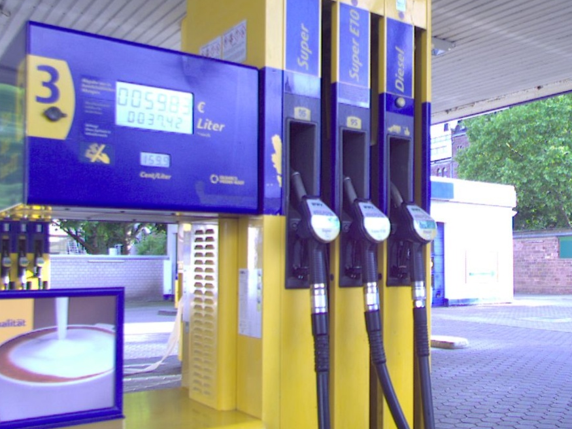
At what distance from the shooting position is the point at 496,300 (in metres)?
23.9

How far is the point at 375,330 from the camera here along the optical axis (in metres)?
10.3

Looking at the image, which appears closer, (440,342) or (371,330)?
(371,330)

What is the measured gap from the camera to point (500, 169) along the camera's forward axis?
37.3m

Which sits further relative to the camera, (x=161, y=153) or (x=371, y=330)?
(x=371, y=330)

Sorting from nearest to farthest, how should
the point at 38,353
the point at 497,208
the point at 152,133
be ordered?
the point at 152,133 → the point at 38,353 → the point at 497,208

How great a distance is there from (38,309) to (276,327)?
24.7 ft

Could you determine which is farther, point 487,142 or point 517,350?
point 487,142

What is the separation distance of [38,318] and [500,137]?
34799mm

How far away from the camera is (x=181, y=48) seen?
1366mm

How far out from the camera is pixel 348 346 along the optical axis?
10.2 meters

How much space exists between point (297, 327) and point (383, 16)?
13949mm

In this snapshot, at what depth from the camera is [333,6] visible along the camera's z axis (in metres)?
1.49

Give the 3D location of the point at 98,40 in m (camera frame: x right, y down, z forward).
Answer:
(-0.34, -0.30, 1.26)

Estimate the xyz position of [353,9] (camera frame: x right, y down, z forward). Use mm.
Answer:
(164, -473, 1567)

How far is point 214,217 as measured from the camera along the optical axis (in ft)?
29.0

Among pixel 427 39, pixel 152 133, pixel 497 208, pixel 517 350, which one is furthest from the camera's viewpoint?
pixel 497 208

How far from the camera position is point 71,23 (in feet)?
4.74

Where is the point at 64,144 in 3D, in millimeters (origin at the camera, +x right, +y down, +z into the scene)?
(-454, -139, 1451)

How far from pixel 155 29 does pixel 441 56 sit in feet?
2.58

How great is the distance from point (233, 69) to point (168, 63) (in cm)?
23

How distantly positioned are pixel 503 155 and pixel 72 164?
130 feet

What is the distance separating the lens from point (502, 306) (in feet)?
73.5
